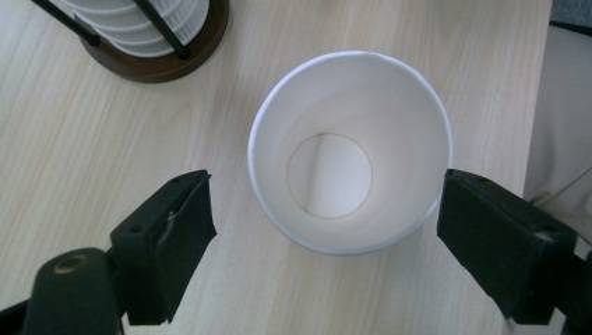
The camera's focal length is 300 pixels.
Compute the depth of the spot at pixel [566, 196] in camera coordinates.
From where the picture was taken, the spot at pixel [566, 196] is about 31.1 centimeters away.
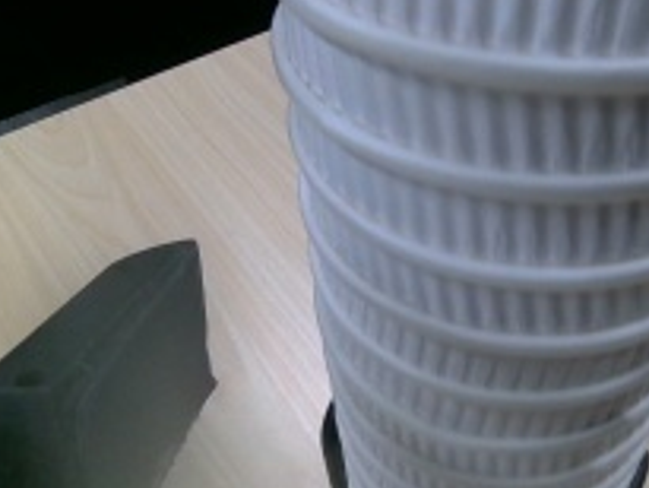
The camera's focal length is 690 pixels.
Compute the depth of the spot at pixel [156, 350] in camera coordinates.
From where the picture was taken, the spot at pixel [156, 350] is about 8.1 centimeters away.
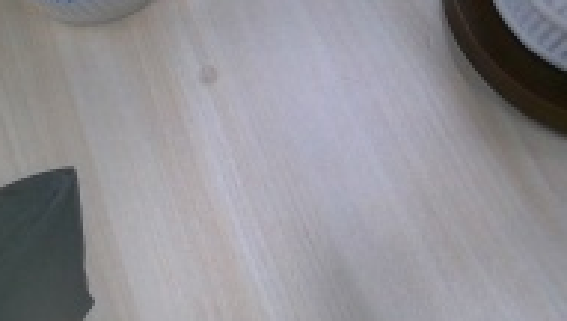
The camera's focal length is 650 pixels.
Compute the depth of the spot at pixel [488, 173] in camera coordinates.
From where the picture was taken, the spot at pixel [488, 173] is about 18.9 centimeters away.
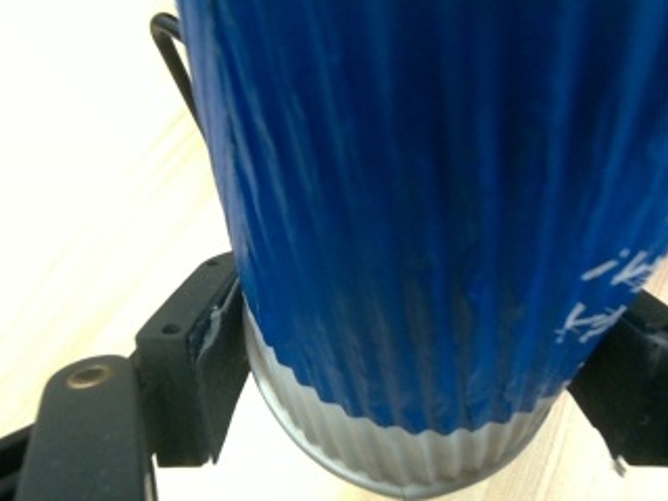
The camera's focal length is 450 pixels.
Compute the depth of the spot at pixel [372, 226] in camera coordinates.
From where the picture was taken, the spot at pixel [372, 226] is about 4.8 centimeters away.
